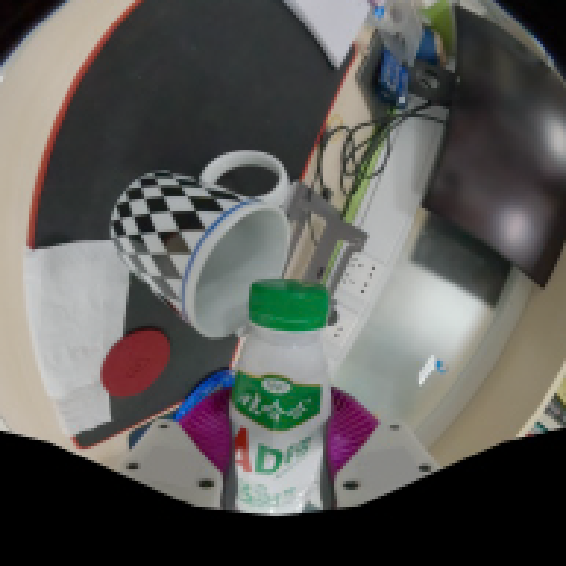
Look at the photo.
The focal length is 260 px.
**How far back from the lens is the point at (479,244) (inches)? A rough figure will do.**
Somewhere near 16 inches.

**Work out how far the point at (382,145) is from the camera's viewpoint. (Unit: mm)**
468 millimeters from the camera.

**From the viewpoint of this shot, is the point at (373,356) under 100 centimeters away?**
Yes.

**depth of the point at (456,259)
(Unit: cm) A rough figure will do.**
It's 44 centimeters away.

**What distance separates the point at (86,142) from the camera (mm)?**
Looks like 92 millimeters.

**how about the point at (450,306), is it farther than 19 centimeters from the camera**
Yes.

